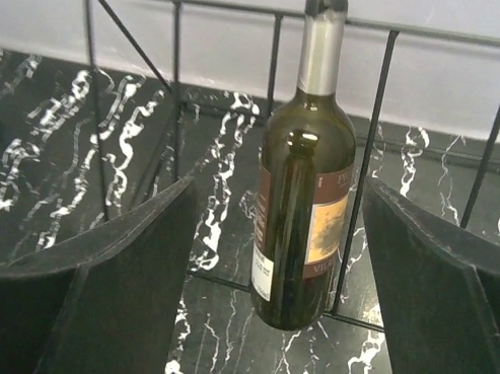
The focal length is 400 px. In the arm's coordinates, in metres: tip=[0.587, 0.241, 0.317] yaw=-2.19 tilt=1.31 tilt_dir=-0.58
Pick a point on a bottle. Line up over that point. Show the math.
Bottle: pixel (308, 141)
Going straight down, the gripper lands at: (313, 258)
Gap right in the picture ≈ 0.004 m
Gap up in the picture ≈ 0.070 m
Picture right, in the arm's axes = (cos(yaw), sin(yaw)) = (cos(-2.19), sin(-2.19)) = (-0.580, -0.814)
Picture up, in the arm's axes = (-sin(yaw), cos(yaw)) = (0.814, -0.580)
Move = gap right * picture right + gap up * picture up = 0.004 * (-0.580, -0.814) + 0.070 * (0.814, -0.580) = (0.055, -0.044) m
Goal = tip + move = (0.587, 0.241) + (0.055, -0.044) = (0.642, 0.197) m
Distance to move = sqrt(0.055^2 + (-0.044)^2) = 0.070 m
Lined up already (within 0.02 m)? 0.070 >= 0.02, so no
